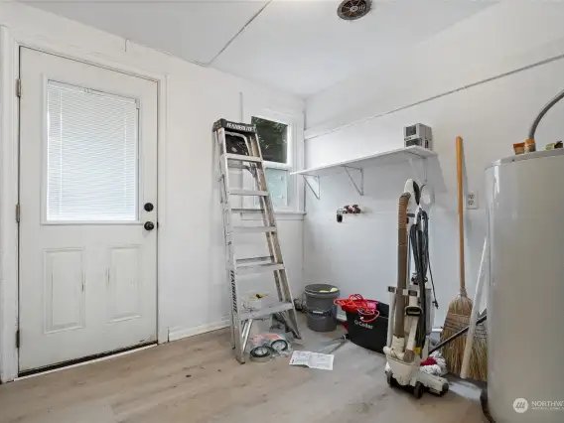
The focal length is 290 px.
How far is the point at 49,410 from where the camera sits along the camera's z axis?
1.46 meters

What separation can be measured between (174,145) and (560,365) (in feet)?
8.72

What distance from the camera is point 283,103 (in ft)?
10.5

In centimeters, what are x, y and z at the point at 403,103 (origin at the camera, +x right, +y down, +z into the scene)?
(102, -91, 250)

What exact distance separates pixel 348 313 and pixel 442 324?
26.7 inches

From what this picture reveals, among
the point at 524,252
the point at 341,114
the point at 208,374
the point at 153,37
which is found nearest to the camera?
the point at 524,252

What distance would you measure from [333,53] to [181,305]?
251 cm

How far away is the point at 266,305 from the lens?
8.06ft

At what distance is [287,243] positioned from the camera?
10.5 ft

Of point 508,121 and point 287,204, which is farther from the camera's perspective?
point 287,204

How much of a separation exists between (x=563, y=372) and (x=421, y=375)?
628 millimetres

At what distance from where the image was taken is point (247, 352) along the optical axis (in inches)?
84.7

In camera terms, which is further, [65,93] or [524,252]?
[65,93]

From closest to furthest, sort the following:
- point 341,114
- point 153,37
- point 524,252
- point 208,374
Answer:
1. point 524,252
2. point 208,374
3. point 153,37
4. point 341,114

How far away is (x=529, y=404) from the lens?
1306 mm

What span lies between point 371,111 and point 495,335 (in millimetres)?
1993

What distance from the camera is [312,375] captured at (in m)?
1.86

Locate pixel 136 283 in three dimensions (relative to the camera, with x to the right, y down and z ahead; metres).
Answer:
(-1.14, 0.56, 2.22)

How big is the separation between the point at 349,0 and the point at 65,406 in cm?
292

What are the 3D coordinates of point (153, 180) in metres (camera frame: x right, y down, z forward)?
(-1.05, -0.25, 2.31)

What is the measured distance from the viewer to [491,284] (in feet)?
4.90

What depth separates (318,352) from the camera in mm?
2183

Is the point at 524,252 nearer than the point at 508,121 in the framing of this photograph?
Yes
